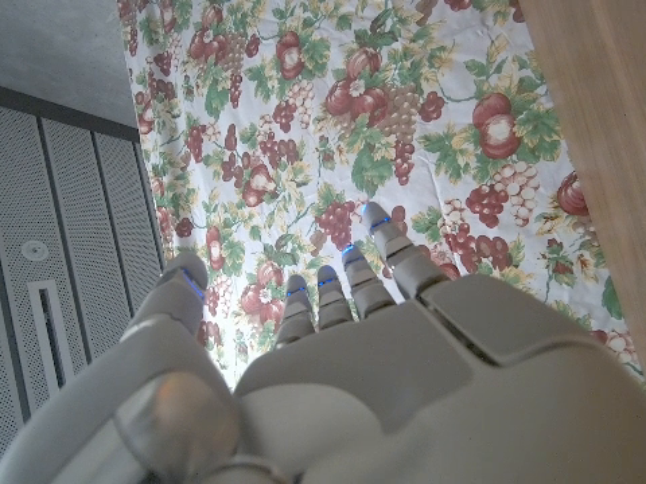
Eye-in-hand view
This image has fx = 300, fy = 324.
Work out how far point (205, 65) is from the camera's viewpoint.
A) 73 centimeters
B) 43 centimeters
A)
Guess how far point (575, 162) is from the lens.
A) 84 centimeters
B) 43 centimeters
B)
Please give distance of point (225, 187) from point (275, 234).
A) 17 centimeters
B) 60 centimeters
C) 39 centimeters
D) 26 centimeters
A)
Is point (275, 234) less than 30 centimeters from the camera?
A) Yes
B) No
B)
camera to point (225, 187) distance pls
A) 69 centimeters
B) 37 centimeters
A)
Kindly provide the distance between point (575, 162) and point (89, 207).
A) 160 centimeters
B) 45 centimeters
C) 85 centimeters
D) 24 centimeters
A)
